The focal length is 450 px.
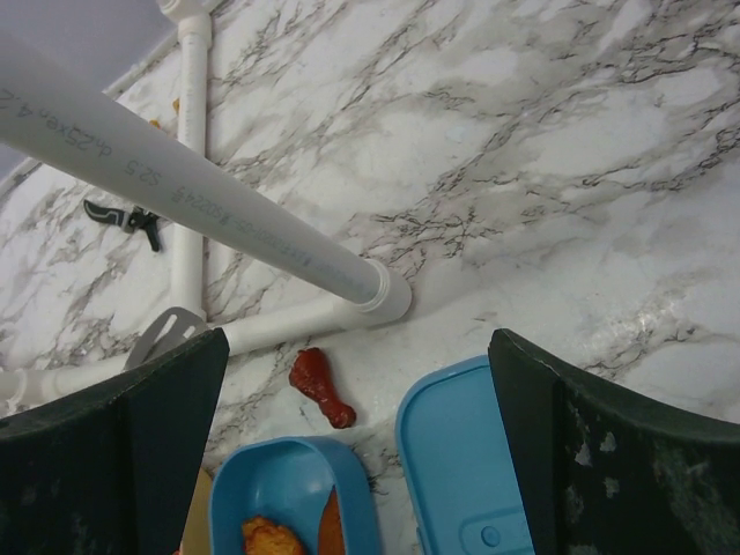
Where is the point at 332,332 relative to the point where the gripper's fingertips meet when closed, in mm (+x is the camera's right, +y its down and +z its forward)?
(-24, 18, 183)

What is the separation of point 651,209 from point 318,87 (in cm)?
28.5

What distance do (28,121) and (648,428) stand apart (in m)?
0.143

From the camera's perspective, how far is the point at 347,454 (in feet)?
0.931

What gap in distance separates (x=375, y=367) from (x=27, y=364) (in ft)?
1.461

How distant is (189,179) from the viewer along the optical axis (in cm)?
14.6

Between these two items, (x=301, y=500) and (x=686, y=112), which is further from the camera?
(x=301, y=500)

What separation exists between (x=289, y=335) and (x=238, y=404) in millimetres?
80

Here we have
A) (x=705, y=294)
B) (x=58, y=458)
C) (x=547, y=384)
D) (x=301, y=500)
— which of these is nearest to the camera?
(x=58, y=458)

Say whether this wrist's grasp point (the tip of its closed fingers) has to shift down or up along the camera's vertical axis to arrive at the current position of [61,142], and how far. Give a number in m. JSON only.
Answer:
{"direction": "up", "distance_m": 0.055}

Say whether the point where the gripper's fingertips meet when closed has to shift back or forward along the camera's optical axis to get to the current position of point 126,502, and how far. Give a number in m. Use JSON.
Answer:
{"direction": "back", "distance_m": 0.059}

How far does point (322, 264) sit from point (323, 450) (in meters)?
0.121

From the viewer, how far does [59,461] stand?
2.82 inches

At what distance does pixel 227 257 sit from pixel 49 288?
0.284 m

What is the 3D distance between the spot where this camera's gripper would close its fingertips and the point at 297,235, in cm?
6.8

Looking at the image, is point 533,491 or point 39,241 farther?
point 39,241

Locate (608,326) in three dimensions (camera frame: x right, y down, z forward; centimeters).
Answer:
(13.1, 2.5, 25.0)

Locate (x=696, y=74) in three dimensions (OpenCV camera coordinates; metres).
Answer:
(0.188, -0.120, 0.260)

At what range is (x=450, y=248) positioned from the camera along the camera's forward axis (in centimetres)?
30.6

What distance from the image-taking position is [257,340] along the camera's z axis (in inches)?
13.17

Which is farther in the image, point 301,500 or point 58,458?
point 301,500

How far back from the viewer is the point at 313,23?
1.396ft

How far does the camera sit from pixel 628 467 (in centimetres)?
6.7

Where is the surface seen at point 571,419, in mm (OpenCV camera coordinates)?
(38, 27, 87)

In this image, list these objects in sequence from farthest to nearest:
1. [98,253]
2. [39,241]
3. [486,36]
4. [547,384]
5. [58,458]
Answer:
[39,241] → [98,253] → [486,36] → [547,384] → [58,458]

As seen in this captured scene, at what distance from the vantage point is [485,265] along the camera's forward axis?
29.2 centimetres

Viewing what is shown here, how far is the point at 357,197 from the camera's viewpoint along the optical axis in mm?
352
